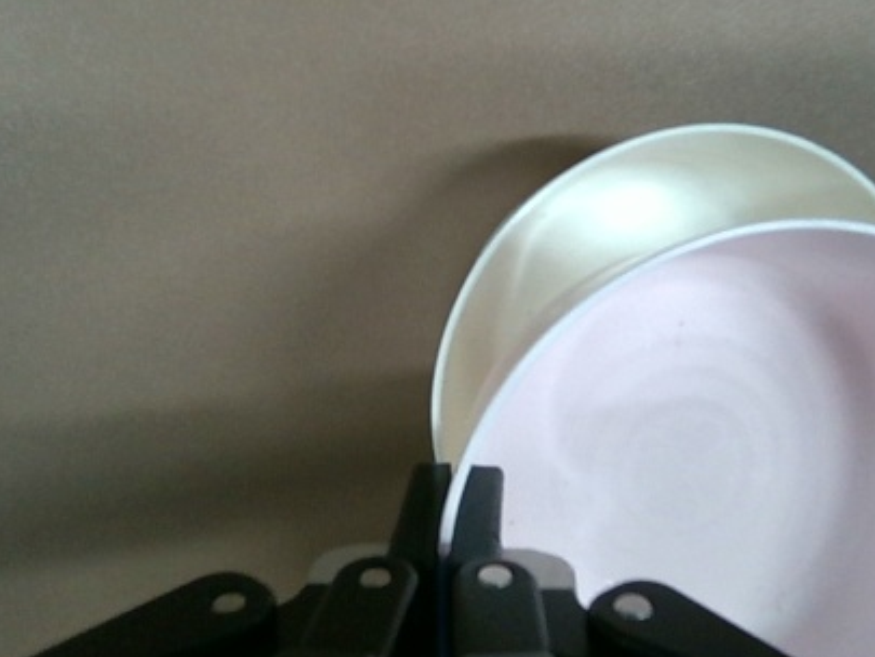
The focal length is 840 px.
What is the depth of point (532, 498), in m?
0.19
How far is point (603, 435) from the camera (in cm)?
20.1
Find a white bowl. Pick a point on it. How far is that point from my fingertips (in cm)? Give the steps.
Where the fingertips would meet: at (455, 548), depth ≈ 16.4 cm
White bowl: at (556, 266), depth ≈ 20.0 cm
Forward = object depth - fingertip depth = 20.0 - 16.4 = 3.6 cm
Right of the fingertips ≈ 2.2 cm
Down from the fingertips ≈ -5.4 cm
Distance = √(forward² + right² + down²) = √(3.6² + 2.2² + (-5.4)²) = 6.9 cm
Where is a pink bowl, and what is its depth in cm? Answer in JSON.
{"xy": [783, 461], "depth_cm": 20.6}
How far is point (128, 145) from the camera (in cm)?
18.9
